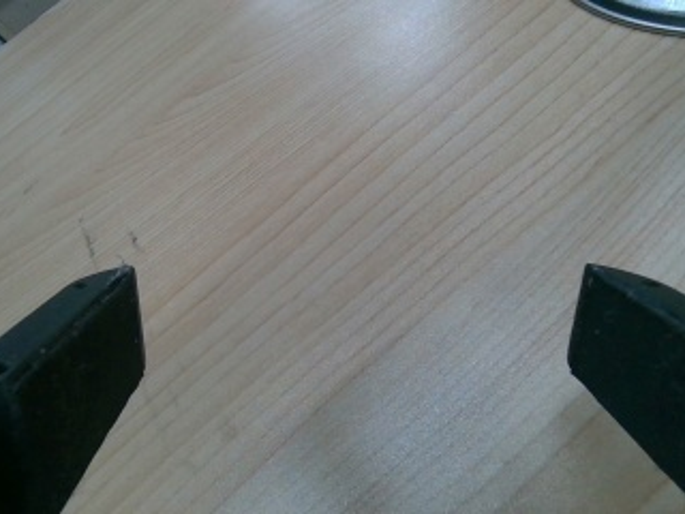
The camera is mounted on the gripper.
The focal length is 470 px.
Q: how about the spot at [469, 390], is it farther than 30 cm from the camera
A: No
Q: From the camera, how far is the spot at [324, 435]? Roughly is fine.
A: Approximately 14 cm
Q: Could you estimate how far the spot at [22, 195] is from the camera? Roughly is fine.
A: Approximately 25 cm
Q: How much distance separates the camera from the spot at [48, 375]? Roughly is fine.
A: Approximately 6 cm
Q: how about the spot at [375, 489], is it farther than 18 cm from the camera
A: No
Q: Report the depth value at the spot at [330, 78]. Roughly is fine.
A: Approximately 22 cm
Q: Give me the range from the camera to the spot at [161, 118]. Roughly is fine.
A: Approximately 24 cm
